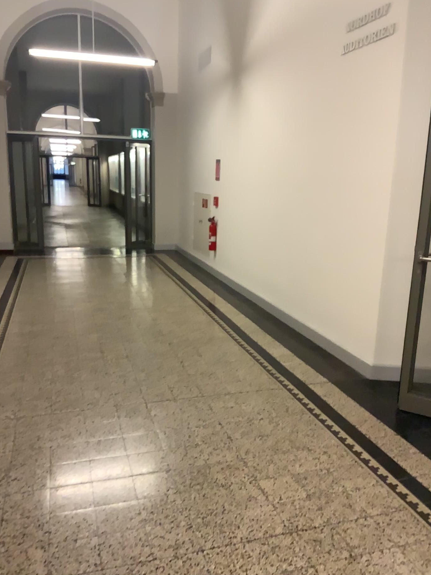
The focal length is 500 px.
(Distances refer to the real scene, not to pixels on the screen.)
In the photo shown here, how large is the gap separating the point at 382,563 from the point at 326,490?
48 cm

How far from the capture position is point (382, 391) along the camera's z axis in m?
3.65

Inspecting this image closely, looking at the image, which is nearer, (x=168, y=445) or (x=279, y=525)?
(x=279, y=525)

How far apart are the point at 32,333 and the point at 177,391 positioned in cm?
189

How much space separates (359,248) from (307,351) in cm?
106

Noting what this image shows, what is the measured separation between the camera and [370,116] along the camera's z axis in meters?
3.77

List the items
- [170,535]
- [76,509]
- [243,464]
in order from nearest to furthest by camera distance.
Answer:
[170,535]
[76,509]
[243,464]

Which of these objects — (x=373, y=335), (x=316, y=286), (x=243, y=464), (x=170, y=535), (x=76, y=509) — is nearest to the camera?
(x=170, y=535)

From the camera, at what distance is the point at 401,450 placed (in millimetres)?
2860

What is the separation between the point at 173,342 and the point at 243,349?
2.13ft

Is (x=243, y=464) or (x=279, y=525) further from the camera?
(x=243, y=464)

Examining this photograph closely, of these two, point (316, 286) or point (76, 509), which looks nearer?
point (76, 509)

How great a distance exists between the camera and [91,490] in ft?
7.98

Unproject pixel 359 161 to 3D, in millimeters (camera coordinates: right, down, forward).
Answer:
(1129, -992, 3941)

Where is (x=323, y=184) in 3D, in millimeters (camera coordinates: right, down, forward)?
(970, -919, 4491)

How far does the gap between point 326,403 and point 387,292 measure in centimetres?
99

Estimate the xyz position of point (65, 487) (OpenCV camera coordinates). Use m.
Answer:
(-0.73, 0.97, 2.44)

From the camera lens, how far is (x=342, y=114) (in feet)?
13.6

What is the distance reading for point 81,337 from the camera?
15.2ft

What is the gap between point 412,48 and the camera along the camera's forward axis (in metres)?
3.43

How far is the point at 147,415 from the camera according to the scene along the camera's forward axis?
126 inches

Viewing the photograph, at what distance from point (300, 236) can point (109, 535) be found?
3475mm

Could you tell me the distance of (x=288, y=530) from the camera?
219 centimetres
